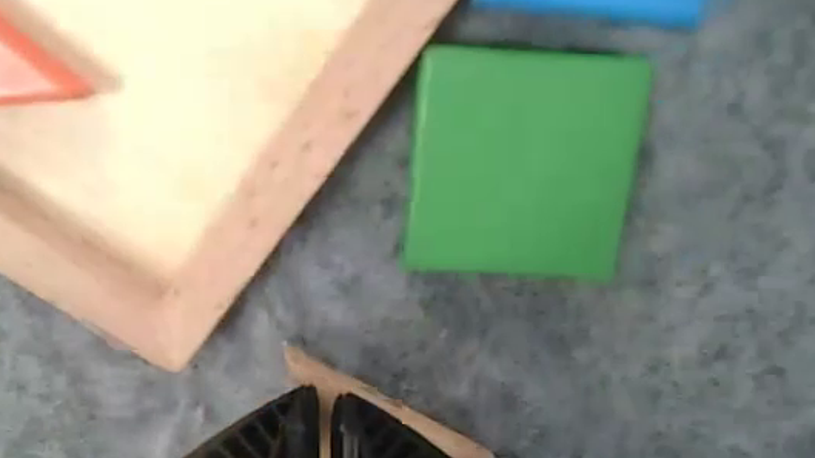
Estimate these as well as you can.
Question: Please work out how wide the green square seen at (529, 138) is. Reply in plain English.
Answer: The breadth of the green square seen at (529, 138) is about 0.036 meters.

